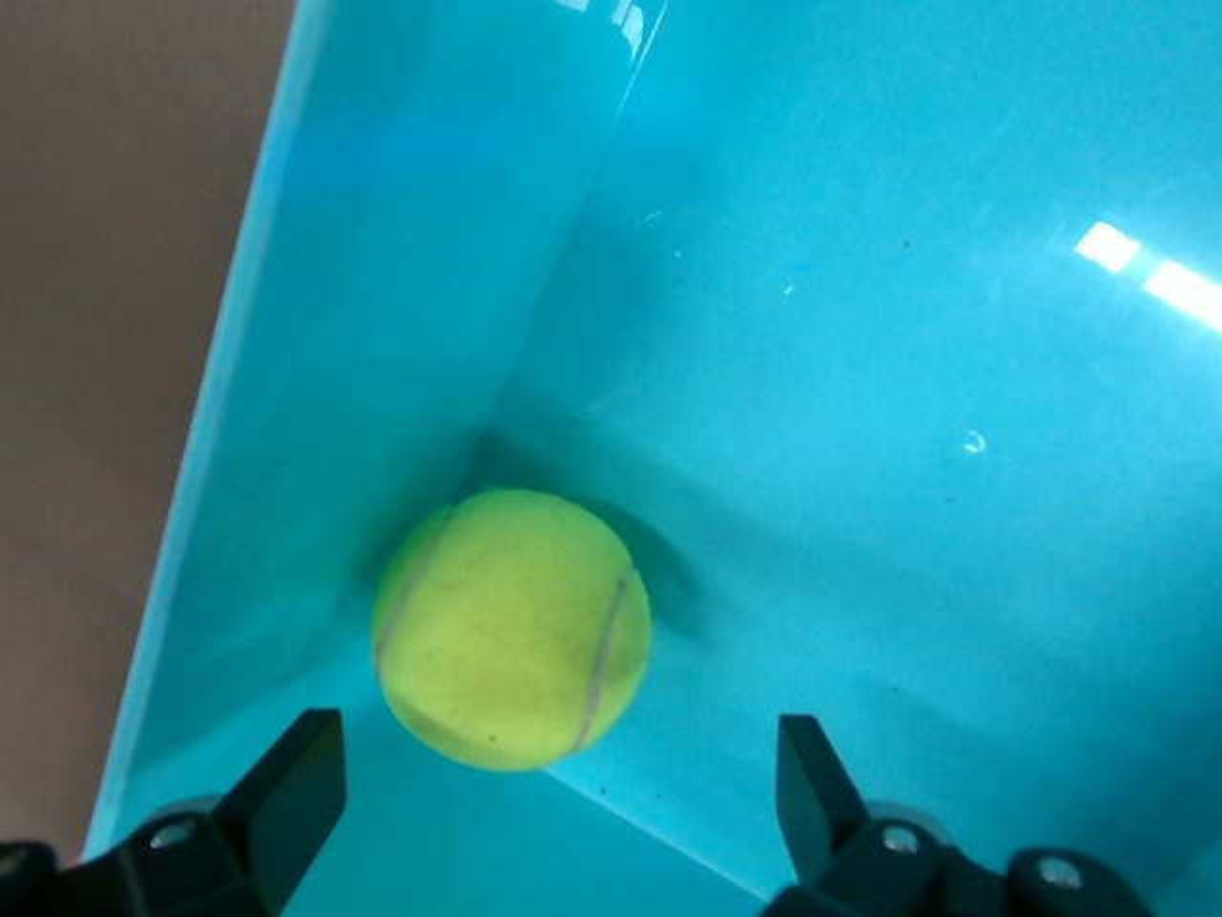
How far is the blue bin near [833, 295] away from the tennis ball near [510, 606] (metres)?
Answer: 0.101
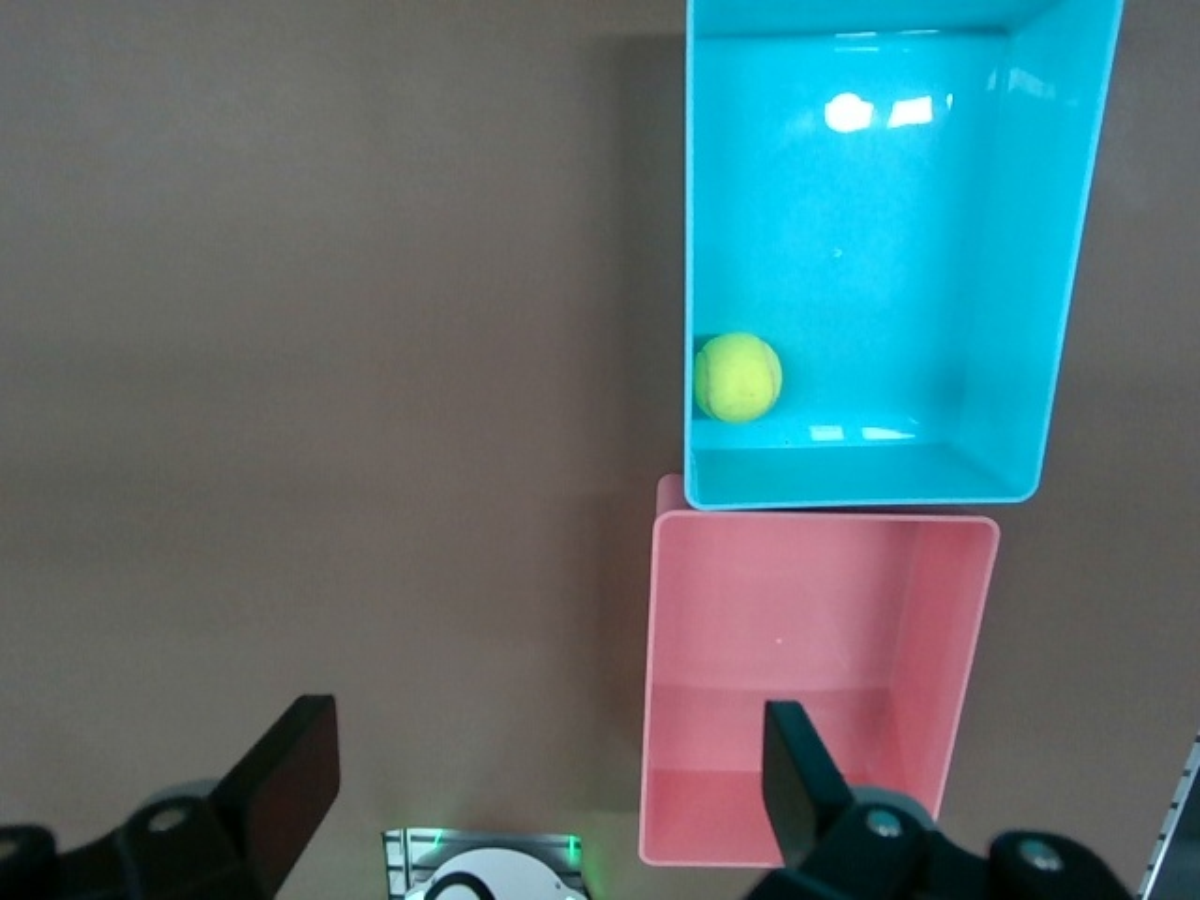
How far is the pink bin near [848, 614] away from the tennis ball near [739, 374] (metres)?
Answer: 0.256
